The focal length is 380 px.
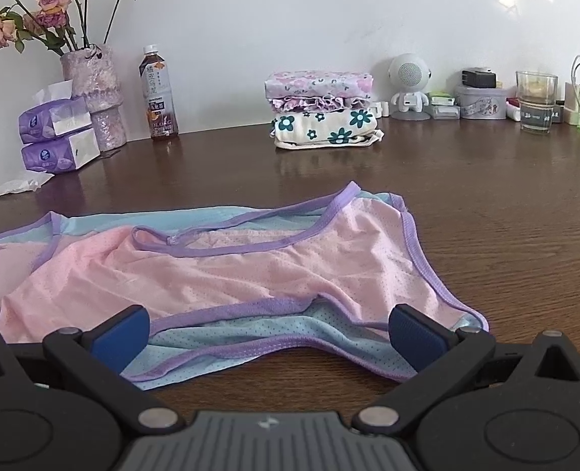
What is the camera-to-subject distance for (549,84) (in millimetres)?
522

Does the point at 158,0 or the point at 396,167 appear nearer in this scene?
the point at 396,167

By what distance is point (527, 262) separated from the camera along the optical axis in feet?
0.819

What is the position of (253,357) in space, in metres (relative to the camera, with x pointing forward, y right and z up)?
(0.205, -0.020, -0.069)

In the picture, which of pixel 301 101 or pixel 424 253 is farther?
pixel 301 101

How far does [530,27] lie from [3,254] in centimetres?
103.7

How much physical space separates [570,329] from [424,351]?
0.160m

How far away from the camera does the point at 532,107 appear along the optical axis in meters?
0.556

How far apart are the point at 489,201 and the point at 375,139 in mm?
239

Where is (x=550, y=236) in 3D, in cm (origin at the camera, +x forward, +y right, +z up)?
(27.5, 23.0, -0.4)

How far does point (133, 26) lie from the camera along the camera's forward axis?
2.337 feet

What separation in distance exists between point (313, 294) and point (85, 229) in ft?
0.922

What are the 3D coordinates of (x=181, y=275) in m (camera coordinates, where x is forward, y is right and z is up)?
(0.272, -0.081, -0.031)

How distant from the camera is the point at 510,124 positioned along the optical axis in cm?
62.6

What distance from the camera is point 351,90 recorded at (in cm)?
53.9

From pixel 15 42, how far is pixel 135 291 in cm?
69.7

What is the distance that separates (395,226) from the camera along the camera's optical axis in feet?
0.999

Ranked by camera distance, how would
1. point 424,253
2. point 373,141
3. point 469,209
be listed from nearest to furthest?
point 424,253 → point 469,209 → point 373,141

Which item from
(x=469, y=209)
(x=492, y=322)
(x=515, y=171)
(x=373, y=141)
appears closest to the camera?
(x=492, y=322)

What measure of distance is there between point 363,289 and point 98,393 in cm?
19.5

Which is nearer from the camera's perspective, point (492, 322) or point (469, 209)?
point (492, 322)

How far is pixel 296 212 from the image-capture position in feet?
1.166

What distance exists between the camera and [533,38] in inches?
25.07
